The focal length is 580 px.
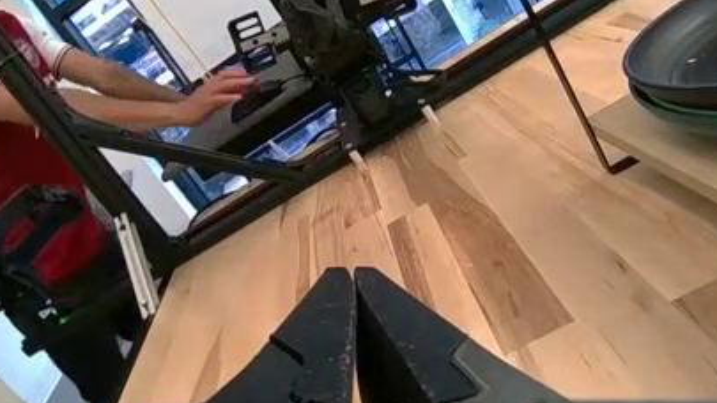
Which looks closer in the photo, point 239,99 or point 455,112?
point 455,112

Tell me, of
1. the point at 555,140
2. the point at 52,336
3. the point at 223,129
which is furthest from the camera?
the point at 223,129

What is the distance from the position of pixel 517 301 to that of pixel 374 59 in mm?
434

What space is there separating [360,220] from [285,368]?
54.0cm

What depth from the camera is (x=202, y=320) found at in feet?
1.996

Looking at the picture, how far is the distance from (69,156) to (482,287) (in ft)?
1.909

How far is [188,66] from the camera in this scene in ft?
11.119

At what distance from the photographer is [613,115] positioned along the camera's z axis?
40.8 cm

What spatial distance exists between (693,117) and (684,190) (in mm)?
103

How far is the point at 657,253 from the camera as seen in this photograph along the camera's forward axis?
1.148 ft

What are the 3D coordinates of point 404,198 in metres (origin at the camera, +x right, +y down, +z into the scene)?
(0.045, -0.003, 0.591)

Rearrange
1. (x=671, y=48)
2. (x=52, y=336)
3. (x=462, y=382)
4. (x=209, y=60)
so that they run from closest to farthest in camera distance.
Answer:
(x=462, y=382) → (x=671, y=48) → (x=52, y=336) → (x=209, y=60)

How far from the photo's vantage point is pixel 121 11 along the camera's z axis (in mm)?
3372

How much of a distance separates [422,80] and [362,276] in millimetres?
726

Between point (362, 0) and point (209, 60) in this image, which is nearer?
point (362, 0)

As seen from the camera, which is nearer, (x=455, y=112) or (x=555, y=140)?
(x=555, y=140)

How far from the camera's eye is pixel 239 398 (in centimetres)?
6.0

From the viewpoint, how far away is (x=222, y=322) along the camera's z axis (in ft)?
1.917

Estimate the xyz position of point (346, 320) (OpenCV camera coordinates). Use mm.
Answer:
(-2, 17, 81)

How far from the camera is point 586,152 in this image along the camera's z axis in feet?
1.572

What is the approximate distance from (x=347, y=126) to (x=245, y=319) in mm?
341

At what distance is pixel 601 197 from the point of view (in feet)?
1.383

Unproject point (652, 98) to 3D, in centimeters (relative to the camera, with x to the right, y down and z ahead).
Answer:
(15.4, -5.5, 31.8)
